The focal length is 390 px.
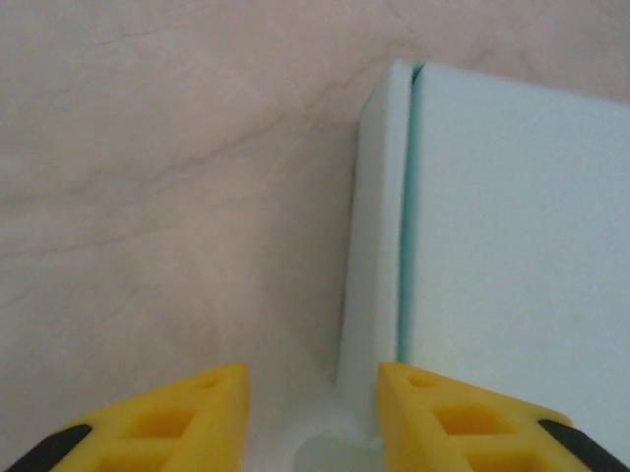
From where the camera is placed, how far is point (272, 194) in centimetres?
12.6

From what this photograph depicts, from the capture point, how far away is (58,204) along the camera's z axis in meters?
0.096

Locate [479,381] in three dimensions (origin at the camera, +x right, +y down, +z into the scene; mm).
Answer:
(46, 38, 103)

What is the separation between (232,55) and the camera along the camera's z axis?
122mm

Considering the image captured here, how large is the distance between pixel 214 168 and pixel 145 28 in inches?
1.71

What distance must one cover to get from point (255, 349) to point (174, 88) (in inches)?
3.22

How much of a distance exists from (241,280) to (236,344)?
19mm

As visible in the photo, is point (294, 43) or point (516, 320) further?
point (294, 43)

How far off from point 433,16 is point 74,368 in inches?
7.55

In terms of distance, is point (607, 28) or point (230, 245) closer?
point (230, 245)

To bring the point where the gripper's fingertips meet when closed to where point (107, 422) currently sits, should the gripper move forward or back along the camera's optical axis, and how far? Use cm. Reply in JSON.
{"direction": "back", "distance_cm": 2.8}

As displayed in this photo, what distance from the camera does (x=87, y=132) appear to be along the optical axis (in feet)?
0.328

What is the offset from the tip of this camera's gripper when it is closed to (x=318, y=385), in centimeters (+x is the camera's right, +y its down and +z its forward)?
(0.2, 1.5, 3.8)

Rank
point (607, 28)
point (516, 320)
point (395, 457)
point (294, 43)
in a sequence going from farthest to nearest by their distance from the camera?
point (607, 28) → point (294, 43) → point (516, 320) → point (395, 457)

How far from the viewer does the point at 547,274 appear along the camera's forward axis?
0.114 m

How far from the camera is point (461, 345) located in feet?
0.334

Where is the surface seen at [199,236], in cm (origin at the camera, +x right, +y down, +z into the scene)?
(-3.2, 0.0, 11.3)

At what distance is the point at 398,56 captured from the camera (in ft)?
0.525

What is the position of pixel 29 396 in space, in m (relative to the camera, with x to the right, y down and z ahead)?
(-0.066, 0.038, 0.090)

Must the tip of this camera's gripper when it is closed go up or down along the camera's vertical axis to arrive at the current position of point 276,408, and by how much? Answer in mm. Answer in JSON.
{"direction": "down", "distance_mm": 19}

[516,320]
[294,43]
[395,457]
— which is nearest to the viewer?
[395,457]

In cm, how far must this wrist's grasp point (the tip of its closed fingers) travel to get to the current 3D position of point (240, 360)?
3.3

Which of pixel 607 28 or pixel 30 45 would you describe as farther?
pixel 607 28

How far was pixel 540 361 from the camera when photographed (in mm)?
108

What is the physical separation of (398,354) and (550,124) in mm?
90

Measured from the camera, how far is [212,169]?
116 millimetres

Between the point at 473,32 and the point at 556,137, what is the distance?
0.093m
